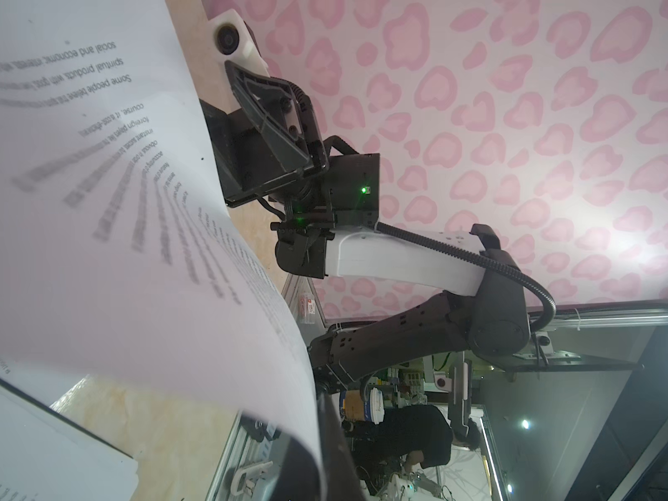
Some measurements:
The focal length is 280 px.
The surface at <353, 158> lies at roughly 29.2 cm from the camera.
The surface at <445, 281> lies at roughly 32.4 cm from the camera.
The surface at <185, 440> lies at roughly 31.8 cm from the camera.
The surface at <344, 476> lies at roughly 6.1 cm from the camera.
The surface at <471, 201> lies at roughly 63.7 cm from the camera.
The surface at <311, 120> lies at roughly 23.8 cm from the camera.
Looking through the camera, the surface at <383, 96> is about 53.7 cm away.
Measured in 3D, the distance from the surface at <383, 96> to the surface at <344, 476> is 57.9 cm.
